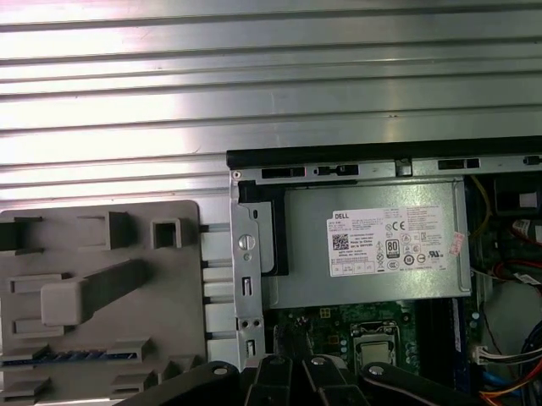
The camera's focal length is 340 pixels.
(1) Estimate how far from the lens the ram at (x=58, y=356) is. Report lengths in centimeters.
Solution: approx. 34.7 cm
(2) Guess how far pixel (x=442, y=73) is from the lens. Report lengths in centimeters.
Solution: approx. 38.2 cm
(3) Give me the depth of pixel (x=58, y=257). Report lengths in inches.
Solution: approx. 14.2 in
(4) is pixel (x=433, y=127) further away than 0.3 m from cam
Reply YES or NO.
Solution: YES
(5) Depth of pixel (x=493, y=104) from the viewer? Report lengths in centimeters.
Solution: approx. 38.2 cm
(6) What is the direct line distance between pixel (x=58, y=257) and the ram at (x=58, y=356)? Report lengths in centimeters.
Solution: approx. 10.3 cm
